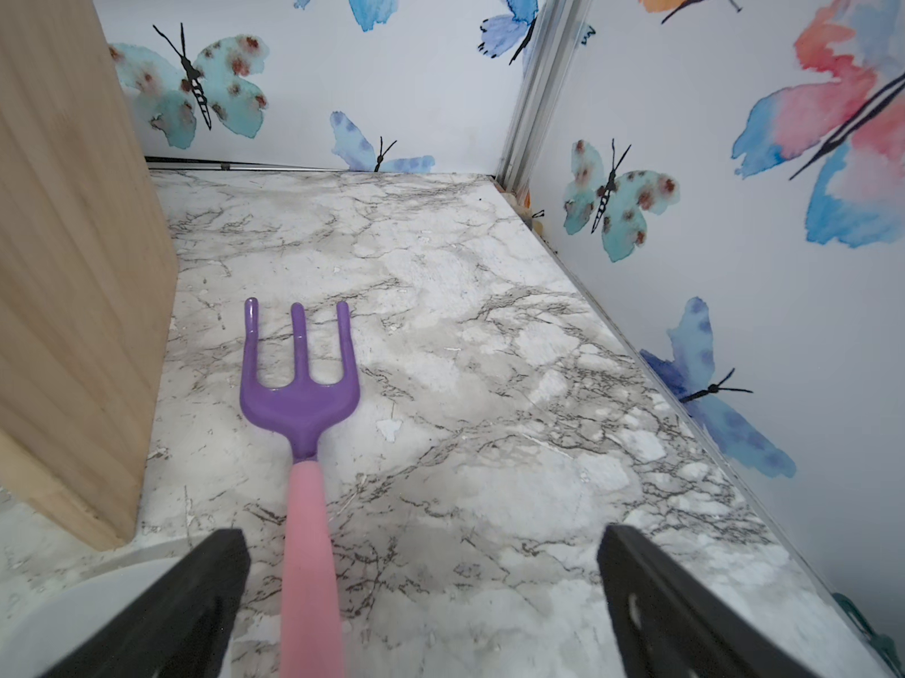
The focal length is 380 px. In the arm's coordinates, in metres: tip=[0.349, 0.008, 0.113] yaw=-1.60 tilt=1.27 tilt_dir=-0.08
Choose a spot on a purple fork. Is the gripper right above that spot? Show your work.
Purple fork: at (302, 408)
Spot straight below the gripper: (384, 642)
Gap right in the picture ≈ -0.055 m
Gap up in the picture ≈ 0.098 m
Picture right, in the arm's axes = (cos(yaw), sin(yaw)) = (cos(-1.60), sin(-1.60)) = (-0.029, -1.000)
Picture up, in the arm's axes = (-sin(yaw), cos(yaw)) = (1.000, -0.029)
Move = gap right × picture right + gap up × picture up = -0.055 × (-0.029, -1.000) + 0.098 × (1.000, -0.029) = (0.100, 0.052) m
Goal = tip + move = (0.349, 0.008) + (0.100, 0.052) = (0.449, 0.060) m
Length of the move = √(0.100² + 0.052²) = 0.113 m
Lined up (within 0.02 m)? 0.113 ≥ 0.02, so no
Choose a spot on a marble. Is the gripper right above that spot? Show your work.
Marble: at (513, 439)
Spot straight below the gripper: (384, 642)
Gap right in the picture ≈ 0.077 m
Gap up in the picture ≈ 0.101 m
Picture right, in the arm's axes = (cos(yaw), sin(yaw)) = (cos(-1.60), sin(-1.60)) = (-0.029, -1.000)
Picture up, in the arm's axes = (-sin(yaw), cos(yaw)) = (1.000, -0.029)
Move = gap right × picture right + gap up × picture up = 0.077 × (-0.029, -1.000) + 0.101 × (1.000, -0.029) = (0.099, -0.080) m
Goal = tip + move = (0.349, 0.008) + (0.099, -0.080) = (0.448, -0.072) m
Length of the move = √(0.099² + (-0.080)²) = 0.127 m
Lined up (within 0.02 m)? 0.127 ≥ 0.02, so no
